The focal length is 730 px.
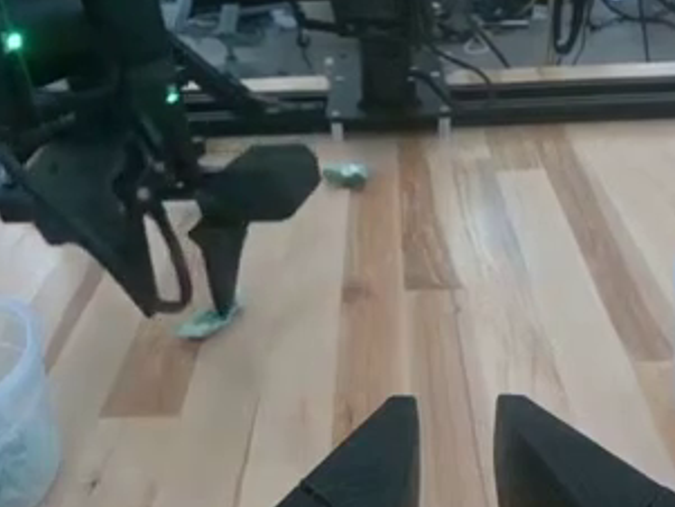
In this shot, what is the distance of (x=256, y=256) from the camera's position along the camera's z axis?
22.17 inches

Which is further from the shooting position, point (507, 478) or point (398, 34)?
point (398, 34)

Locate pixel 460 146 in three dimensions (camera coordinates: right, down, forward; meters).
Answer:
(0.122, -0.103, 0.713)

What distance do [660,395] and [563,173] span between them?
293 millimetres

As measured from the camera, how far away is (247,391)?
0.432m

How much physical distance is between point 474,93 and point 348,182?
0.731ft

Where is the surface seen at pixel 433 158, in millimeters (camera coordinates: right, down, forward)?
(93, -90, 696)

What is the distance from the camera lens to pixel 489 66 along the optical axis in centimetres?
87.3

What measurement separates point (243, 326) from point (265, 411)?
86mm

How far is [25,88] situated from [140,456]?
0.195 meters

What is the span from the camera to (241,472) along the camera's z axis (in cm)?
38.1

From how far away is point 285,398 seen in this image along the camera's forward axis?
42.4 cm

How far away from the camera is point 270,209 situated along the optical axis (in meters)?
0.398

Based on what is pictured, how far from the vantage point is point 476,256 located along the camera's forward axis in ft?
1.779

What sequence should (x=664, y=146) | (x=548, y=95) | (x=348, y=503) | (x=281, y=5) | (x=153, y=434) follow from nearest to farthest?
(x=348, y=503), (x=153, y=434), (x=664, y=146), (x=548, y=95), (x=281, y=5)

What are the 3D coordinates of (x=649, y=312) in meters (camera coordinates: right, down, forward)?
(0.207, 0.039, 0.468)

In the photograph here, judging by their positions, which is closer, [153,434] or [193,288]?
[153,434]

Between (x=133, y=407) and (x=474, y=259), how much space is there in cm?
26.2

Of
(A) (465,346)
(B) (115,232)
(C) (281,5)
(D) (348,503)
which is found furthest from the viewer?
(C) (281,5)

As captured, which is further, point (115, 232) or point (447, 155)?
point (447, 155)

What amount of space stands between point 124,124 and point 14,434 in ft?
0.506

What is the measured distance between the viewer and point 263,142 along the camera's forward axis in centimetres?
76.5

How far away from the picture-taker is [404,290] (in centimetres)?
51.1
